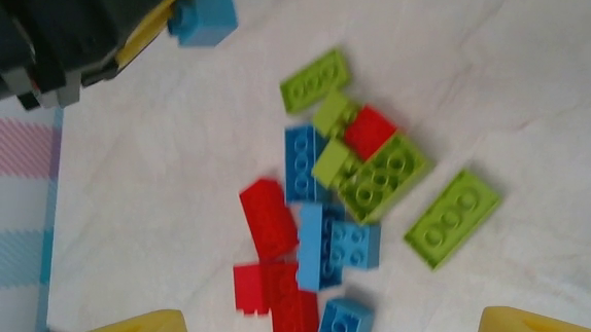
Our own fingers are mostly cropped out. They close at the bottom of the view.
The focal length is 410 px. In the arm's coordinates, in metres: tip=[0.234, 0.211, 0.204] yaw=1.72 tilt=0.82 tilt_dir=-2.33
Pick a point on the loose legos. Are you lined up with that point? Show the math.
Loose legos: at (355, 176)
Going straight down, the gripper lands at: (503, 271)
Error right in the image: about -0.090 m
Error up in the image: about 0.066 m
Image right, in the arm's axes = (cos(yaw), sin(yaw)) = (cos(1.72), sin(1.72)) = (-0.149, 0.989)
Image up, in the arm's axes = (-sin(yaw), cos(yaw)) = (-0.989, -0.149)
Move = error right * image right + error up * image up = -0.090 * (-0.149, 0.989) + 0.066 * (-0.989, -0.149) = (-0.052, -0.099) m
Target = tip + move = (0.234, 0.211) + (-0.052, -0.099) = (0.182, 0.112) m
Distance to move = sqrt((-0.052)^2 + (-0.099)^2) = 0.112 m
Lined up (within 0.02 m)? 0.112 >= 0.02, so no
